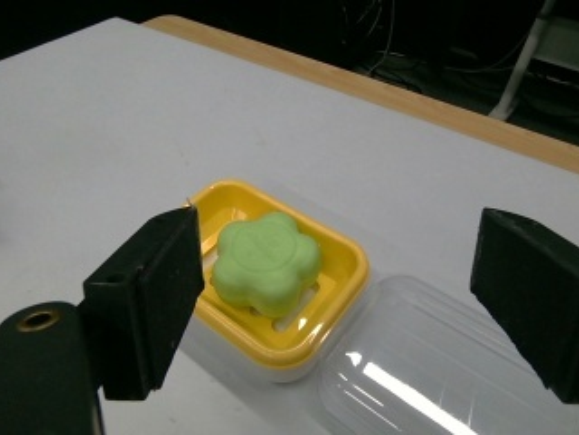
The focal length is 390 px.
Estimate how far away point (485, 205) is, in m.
0.318
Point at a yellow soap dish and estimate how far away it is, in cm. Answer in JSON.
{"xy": [346, 299], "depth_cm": 21.9}
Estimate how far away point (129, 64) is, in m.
0.475
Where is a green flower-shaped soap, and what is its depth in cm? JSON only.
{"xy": [266, 263], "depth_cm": 22.1}
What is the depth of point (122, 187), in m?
0.329
